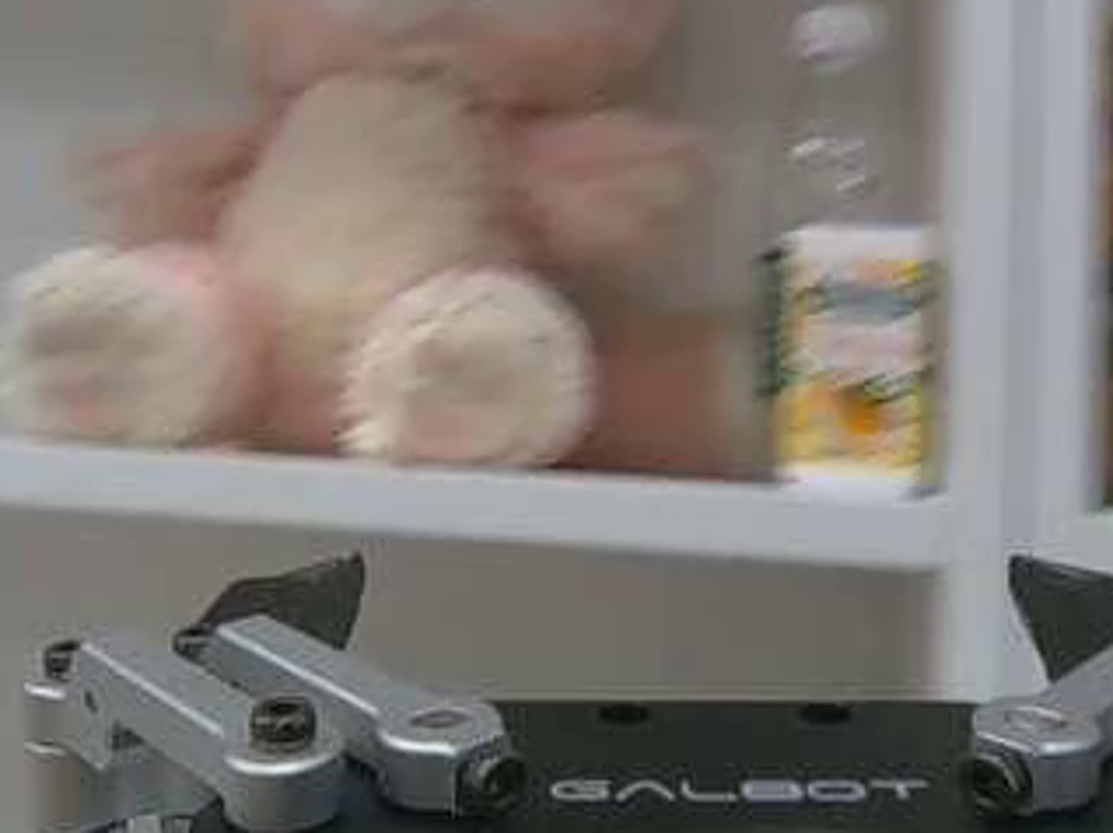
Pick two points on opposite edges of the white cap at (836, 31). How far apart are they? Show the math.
Real size ≈ 3.3 cm
Opposite edges: (792, 31), (880, 31)
Size in pixels = 880 − 792 = 88 px
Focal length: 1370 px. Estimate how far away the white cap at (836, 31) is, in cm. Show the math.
Distance = focal length × real size ÷ size in pixels = 1370 × 3.3 ÷ 88 = 51.4 cm
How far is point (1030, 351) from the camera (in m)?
0.373
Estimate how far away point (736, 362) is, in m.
0.562
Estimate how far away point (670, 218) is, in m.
0.517
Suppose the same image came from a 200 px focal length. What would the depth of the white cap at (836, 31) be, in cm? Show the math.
Distance = focal length × real size ÷ size in pixels = 200 × 3.3 ÷ 88 = 7.5 cm
